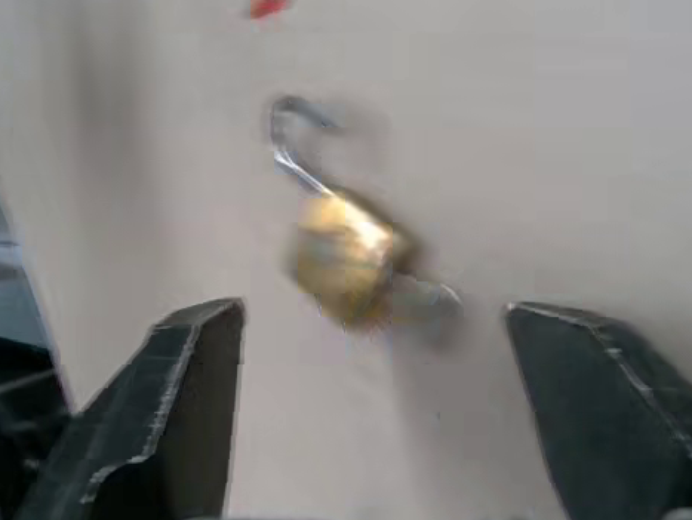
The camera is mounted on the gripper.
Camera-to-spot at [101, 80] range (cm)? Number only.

20.3

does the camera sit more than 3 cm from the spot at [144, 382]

yes

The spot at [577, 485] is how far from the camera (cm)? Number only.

8.0

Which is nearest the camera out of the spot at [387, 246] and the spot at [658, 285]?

spot at [658, 285]

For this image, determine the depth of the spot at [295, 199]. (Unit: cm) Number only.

13.7

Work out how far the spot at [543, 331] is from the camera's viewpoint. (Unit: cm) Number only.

9.3

